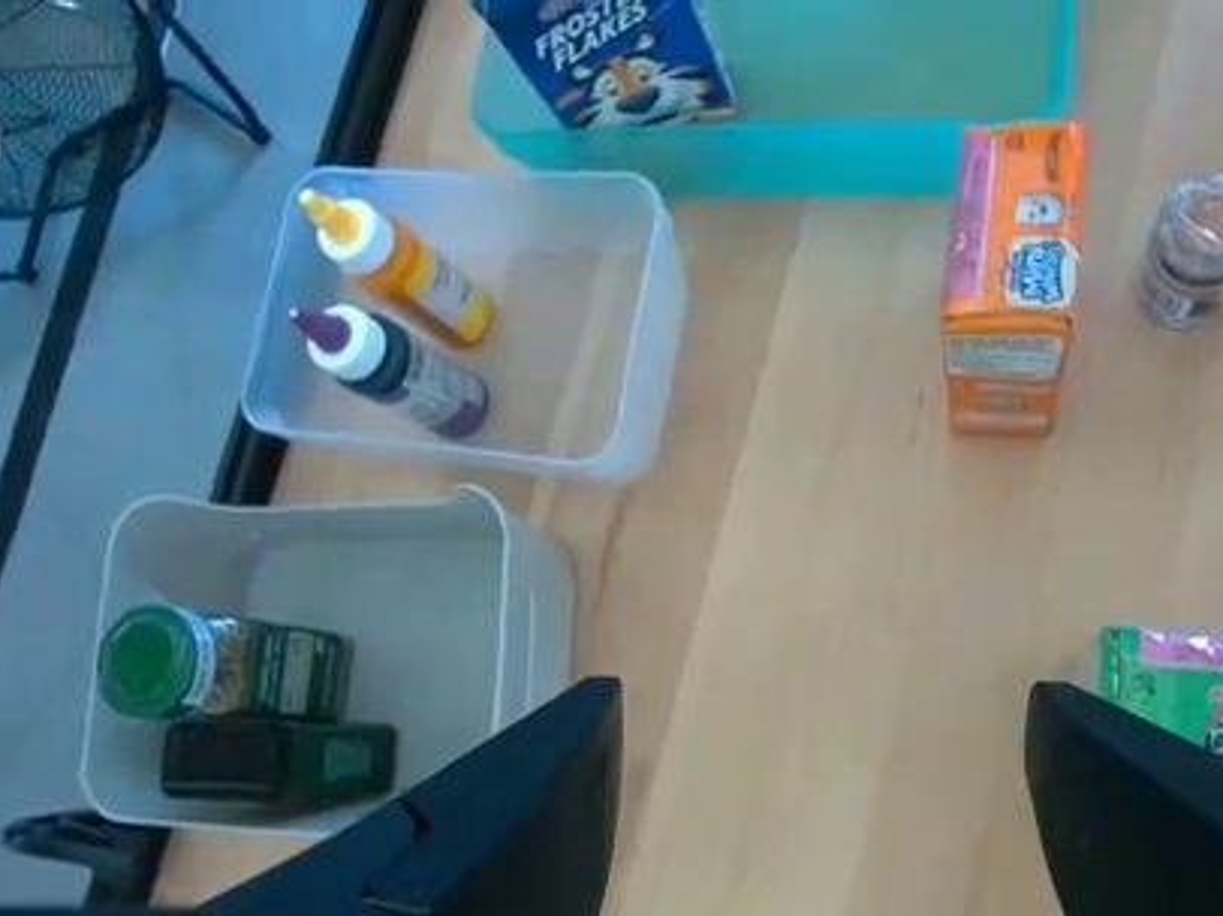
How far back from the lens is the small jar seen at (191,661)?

37.2 cm

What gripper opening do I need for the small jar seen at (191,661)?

4.0 cm

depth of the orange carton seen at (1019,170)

30.2 cm

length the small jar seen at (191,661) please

10.6 cm

